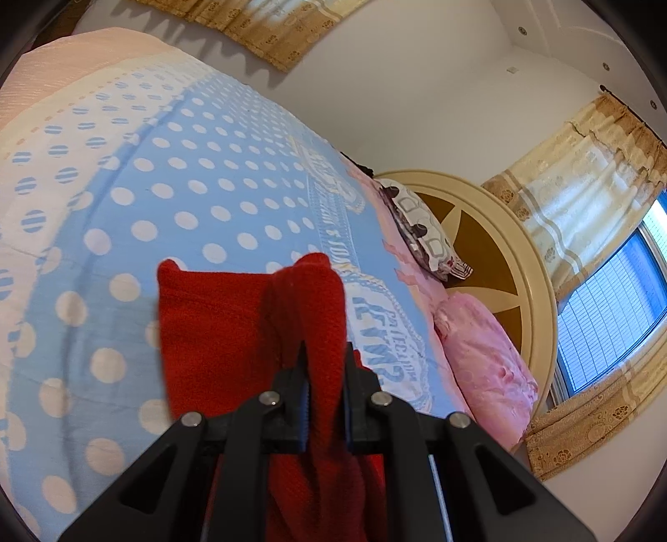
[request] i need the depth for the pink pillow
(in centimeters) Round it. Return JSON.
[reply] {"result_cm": 63}
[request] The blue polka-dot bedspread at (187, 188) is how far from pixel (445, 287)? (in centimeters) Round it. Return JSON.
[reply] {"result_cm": 119}
